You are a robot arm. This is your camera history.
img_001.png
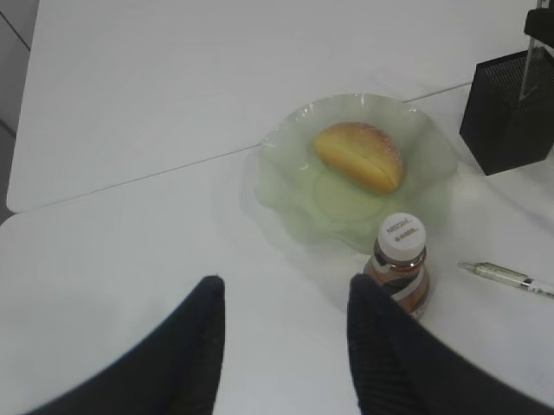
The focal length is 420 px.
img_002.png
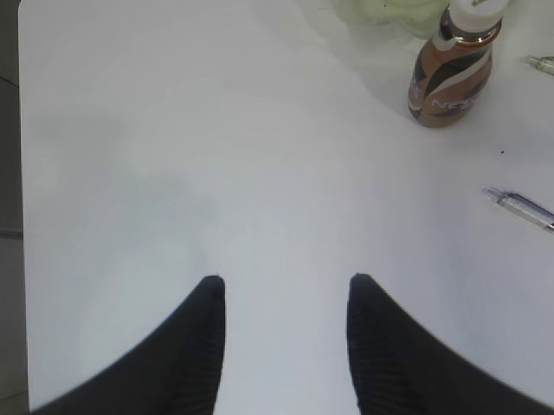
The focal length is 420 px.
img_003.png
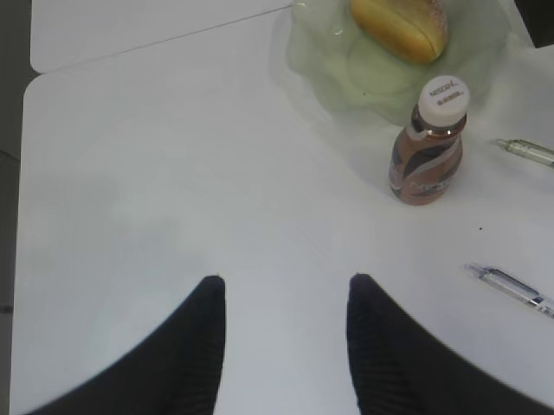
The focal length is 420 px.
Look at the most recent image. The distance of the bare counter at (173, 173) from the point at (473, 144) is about 12.9 inches.
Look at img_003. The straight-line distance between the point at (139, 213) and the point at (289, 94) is 8.7 inches.
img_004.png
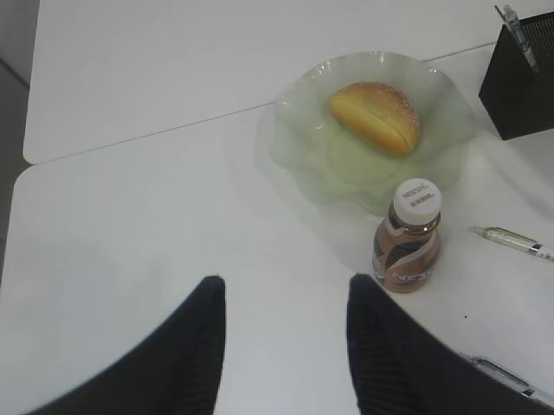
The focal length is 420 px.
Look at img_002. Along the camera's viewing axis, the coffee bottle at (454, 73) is 12.2 inches out.
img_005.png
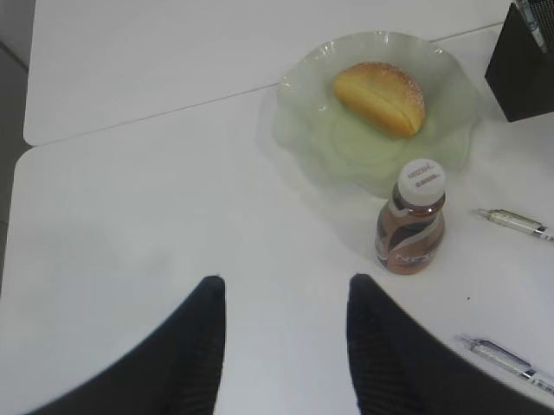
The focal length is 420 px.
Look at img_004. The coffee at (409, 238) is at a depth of 12.9 inches.
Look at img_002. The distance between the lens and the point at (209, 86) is 18.3 inches.
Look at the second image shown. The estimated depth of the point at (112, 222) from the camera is 18.0 inches.
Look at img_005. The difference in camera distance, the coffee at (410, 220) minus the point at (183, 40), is -12.3 inches.
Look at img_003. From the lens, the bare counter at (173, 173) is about 19.4 inches away.
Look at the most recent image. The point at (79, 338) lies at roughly 18.2 inches from the camera.
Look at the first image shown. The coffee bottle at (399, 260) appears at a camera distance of 11.9 inches.
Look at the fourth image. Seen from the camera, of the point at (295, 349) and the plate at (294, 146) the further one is the plate at (294, 146).
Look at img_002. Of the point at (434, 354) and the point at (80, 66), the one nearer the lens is the point at (434, 354).
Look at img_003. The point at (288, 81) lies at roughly 19.9 inches from the camera.
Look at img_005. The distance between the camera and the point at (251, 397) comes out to 16.0 inches.
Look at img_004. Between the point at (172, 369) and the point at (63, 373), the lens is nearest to the point at (172, 369).
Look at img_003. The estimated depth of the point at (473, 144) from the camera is 17.3 inches.
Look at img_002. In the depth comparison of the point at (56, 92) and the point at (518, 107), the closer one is the point at (518, 107).
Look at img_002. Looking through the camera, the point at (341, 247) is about 15.8 inches away.
